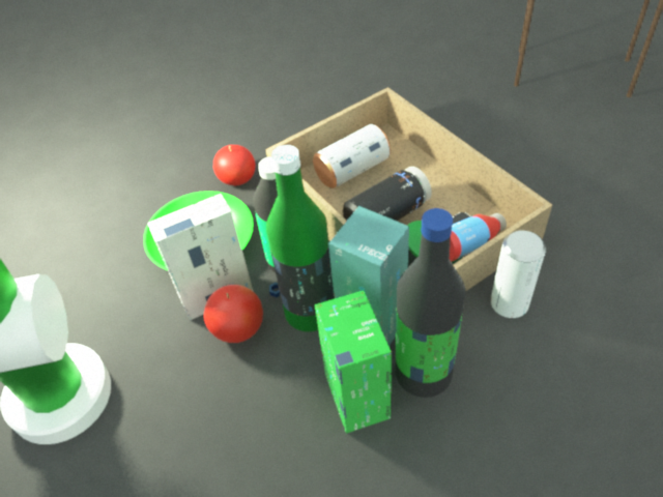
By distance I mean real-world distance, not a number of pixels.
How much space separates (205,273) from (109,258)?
0.23 metres

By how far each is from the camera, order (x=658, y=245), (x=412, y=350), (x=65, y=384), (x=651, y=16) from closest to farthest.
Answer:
1. (x=412, y=350)
2. (x=65, y=384)
3. (x=658, y=245)
4. (x=651, y=16)

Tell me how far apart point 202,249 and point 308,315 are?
0.17m

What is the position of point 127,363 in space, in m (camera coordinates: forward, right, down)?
(0.884, -0.286, 0.162)

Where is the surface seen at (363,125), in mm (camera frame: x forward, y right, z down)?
(1144, 57, -223)

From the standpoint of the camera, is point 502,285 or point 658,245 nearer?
point 502,285

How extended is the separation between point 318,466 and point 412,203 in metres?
0.42

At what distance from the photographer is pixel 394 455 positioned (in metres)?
0.78

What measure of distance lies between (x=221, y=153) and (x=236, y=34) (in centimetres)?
48.1

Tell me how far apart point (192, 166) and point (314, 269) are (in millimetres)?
453

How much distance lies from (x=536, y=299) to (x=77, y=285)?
69.5 centimetres

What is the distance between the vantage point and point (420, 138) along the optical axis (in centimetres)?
111.3

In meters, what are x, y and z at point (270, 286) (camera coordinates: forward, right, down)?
(0.942, -0.091, 0.057)

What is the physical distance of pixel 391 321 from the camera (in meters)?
0.83

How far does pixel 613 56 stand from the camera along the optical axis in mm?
1273

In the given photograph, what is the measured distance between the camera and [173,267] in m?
0.83

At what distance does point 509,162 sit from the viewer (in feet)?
3.59

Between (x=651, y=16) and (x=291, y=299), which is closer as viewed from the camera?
(x=291, y=299)

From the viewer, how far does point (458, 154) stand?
3.419 feet

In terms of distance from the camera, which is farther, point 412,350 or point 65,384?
point 65,384

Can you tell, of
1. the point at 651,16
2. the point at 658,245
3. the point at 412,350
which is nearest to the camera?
the point at 412,350

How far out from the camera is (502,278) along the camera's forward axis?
0.83 metres

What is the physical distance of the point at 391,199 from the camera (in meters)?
0.97
